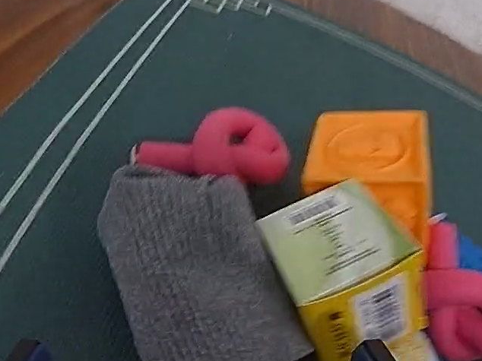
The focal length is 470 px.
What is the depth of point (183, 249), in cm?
14.8
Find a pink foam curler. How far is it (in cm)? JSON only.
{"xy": [237, 142], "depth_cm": 23.3}
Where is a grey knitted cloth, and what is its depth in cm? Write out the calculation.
Location: (212, 317)
Edge pixels: (123, 300), (261, 242)
Size in pixels = √((261 - 123)² + (300 - 242)²) = 150 px
True size ≈ 4.9 cm
Distance = focal length · true size / size in pixels = 470 · 4.9 / 150 = 15.4 cm
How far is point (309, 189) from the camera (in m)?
0.20
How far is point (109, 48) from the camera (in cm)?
29.4
